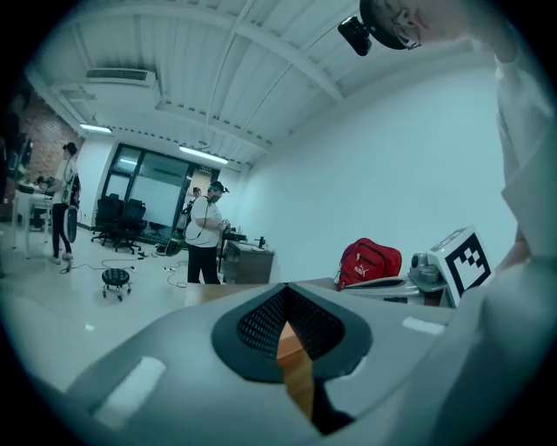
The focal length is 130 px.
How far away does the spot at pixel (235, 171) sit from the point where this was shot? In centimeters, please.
381.0 cm
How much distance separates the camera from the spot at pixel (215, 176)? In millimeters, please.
3668 mm
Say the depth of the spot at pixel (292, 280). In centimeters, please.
135.9 cm
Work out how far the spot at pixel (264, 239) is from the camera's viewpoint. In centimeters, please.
201.3 cm
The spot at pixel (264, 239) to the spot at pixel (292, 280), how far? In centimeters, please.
84.6 cm
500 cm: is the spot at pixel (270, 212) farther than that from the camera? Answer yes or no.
no
